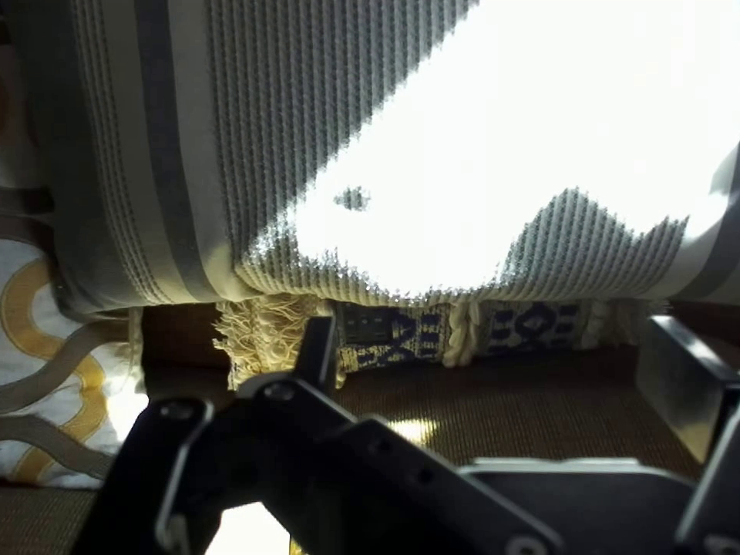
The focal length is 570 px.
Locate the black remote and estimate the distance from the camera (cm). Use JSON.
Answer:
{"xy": [365, 325], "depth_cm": 52.0}

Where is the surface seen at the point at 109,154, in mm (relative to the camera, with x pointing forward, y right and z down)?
(396, -181, -85)

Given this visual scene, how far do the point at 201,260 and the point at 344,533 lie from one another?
1.093 ft

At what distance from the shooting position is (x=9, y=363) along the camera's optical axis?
44.2 cm

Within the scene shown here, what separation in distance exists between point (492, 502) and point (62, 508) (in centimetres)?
46.7

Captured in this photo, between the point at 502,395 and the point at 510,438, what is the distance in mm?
49

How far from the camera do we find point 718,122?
1.161 ft

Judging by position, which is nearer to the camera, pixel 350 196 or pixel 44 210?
pixel 350 196

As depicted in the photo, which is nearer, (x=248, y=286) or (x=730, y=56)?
(x=730, y=56)

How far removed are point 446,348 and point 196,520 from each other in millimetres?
450

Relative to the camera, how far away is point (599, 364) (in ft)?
1.76

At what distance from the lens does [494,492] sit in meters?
0.08

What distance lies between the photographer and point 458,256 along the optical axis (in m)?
0.37

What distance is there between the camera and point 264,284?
42.2cm

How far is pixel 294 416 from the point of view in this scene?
108 millimetres

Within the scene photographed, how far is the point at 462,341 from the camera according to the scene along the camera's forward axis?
531mm

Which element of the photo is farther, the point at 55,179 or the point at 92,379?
the point at 92,379

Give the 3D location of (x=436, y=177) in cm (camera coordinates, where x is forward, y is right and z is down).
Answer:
(35.3, 4.2, -6.2)
